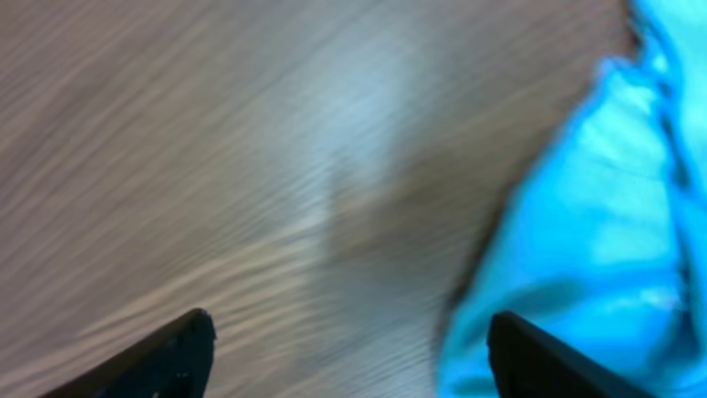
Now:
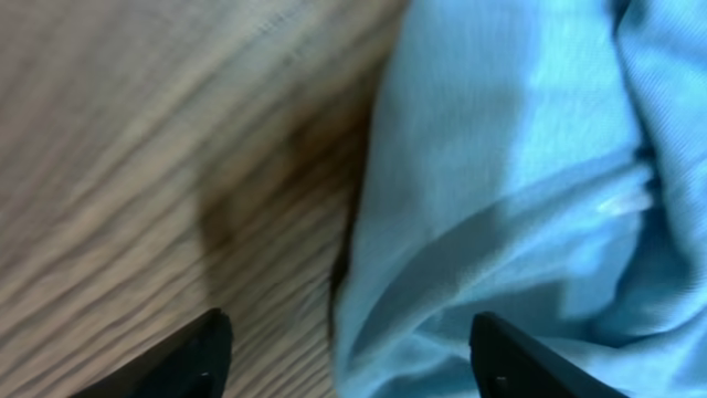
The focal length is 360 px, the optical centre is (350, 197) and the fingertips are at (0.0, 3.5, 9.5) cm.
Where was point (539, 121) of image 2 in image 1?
[613, 232]
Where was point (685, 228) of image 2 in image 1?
[701, 327]
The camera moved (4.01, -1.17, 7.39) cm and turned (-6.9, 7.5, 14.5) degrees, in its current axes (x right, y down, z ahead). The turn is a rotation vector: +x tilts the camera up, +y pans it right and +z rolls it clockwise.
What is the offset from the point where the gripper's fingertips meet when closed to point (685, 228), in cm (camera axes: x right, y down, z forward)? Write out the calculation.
Match in image 1: (701, 327)
Lens distortion: small
Without the rotation = (701, 327) rotated by (6.9, -7.5, -14.5) degrees = (627, 195)
Shift in x = 627 − 685 = -58 px
Pixels from centre = 627 − 350 = 277 px
Depth = (focal length × move right − pixels from centre × move ahead) / shift = (360 × 4.01 − 277 × 7.39) / (-58) = (1443.6 − 2047.03) / (-58) = -603.43 / (-58) = 10.4 cm
Right of the camera = (x − centre x) × depth / focal length = (685 − 350) × 10.4 / 360 = 9.7 cm
Down from the camera = (y − centre y) × depth / focal length = (228 − 197) × 10.4 / 360 = 0.9 cm
From the fingertips = (right, down, depth) − fingertips = (9.7, 0.9, 10.4) − (0.0, 3.5, 9.5) = (9.7, -2.6, 0.9) cm
Between the fingers? no
